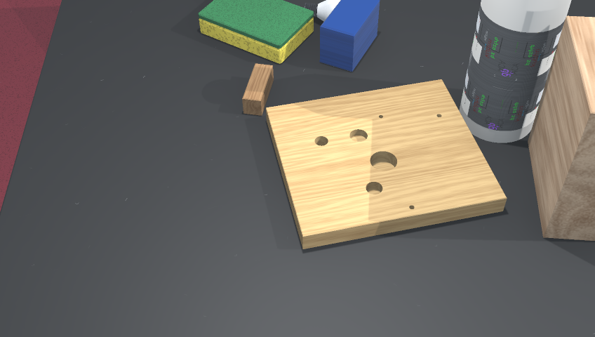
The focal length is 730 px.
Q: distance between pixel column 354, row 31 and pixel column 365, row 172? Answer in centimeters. 15.7 centimetres
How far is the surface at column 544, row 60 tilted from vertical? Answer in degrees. 0 degrees
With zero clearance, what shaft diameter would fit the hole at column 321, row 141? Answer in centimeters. 1.2 centimetres
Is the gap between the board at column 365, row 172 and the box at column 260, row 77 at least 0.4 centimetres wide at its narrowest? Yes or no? yes
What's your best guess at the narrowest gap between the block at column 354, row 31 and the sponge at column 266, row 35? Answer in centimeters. 2.7 centimetres
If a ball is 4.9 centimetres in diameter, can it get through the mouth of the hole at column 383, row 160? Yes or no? no
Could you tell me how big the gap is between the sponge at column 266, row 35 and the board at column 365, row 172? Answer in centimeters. 7.7 centimetres
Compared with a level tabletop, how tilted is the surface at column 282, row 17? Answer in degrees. 0 degrees
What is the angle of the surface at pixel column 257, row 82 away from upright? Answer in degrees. 90 degrees
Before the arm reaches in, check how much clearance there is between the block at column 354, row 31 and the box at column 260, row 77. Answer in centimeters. 5.3 centimetres
